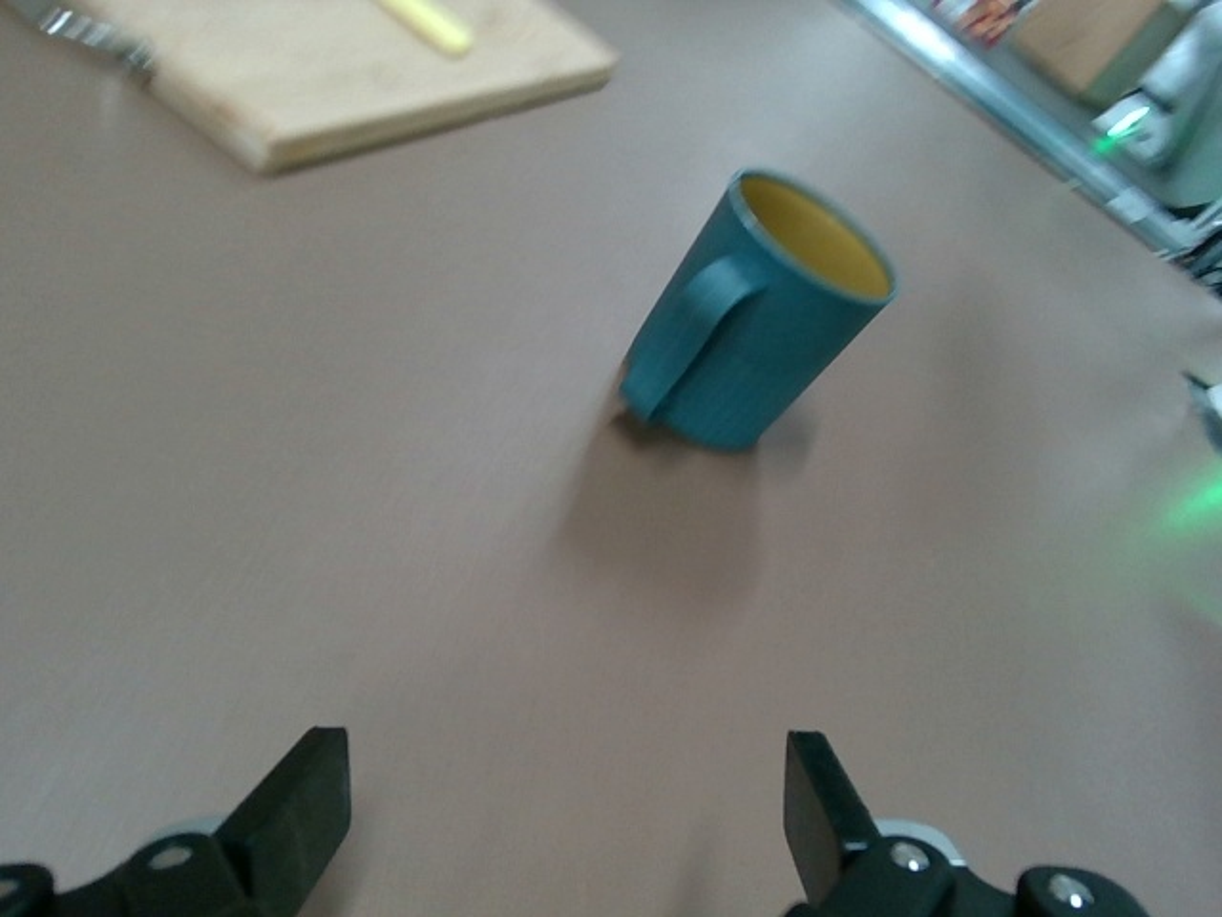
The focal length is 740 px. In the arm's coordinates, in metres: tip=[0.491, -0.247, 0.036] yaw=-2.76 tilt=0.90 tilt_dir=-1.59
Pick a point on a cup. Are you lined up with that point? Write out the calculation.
Cup: pixel (783, 277)
Spot straight below the gripper: (503, 803)
Offset right in the picture ≈ 0.061 m
Offset up in the picture ≈ 0.164 m
Picture right, in the arm's axes = (cos(yaw), sin(yaw)) = (cos(-2.76), sin(-2.76)) = (-0.928, -0.372)
Picture up, in the arm's axes = (-sin(yaw), cos(yaw)) = (0.372, -0.928)
Move = offset right * picture right + offset up * picture up = 0.061 * (-0.928, -0.372) + 0.164 * (0.372, -0.928) = (0.004, -0.175) m
Target = tip + move = (0.491, -0.247) + (0.004, -0.175) = (0.495, -0.422) m
Length of the move = sqrt(0.004^2 + (-0.175)^2) = 0.175 m
Lined up (within 0.02 m)? 0.175 >= 0.02, so no
